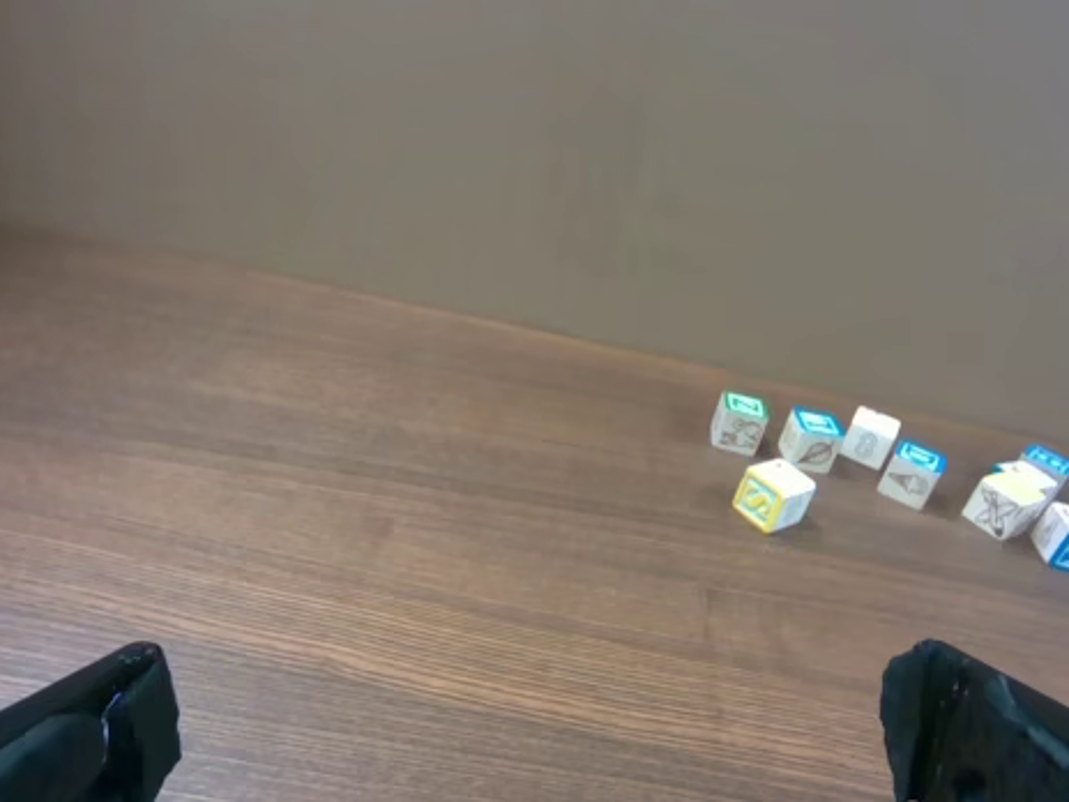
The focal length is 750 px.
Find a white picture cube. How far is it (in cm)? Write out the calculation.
Location: (918, 464)
Endpoints: (899, 502), (925, 448)
Apparent span = sqrt((925 - 899)**2 + (502 - 448)**2) = 60 px
Actual span ~ 3.9 cm
Depth = focal length * actual span / apparent span = 750 * 3.9 / 60 = 48.8 cm
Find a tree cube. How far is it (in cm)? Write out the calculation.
Location: (775, 494)
Endpoints: (742, 480), (805, 511)
Apparent span = sqrt((805 - 742)**2 + (511 - 480)**2) = 70 px
Actual span ~ 4.1 cm
Depth = focal length * actual span / apparent span = 750 * 4.1 / 70 = 43.9 cm
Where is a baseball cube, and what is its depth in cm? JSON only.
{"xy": [872, 436], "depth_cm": 51.8}
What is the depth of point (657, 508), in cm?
43.4
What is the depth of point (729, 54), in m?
0.516
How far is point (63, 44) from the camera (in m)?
0.549
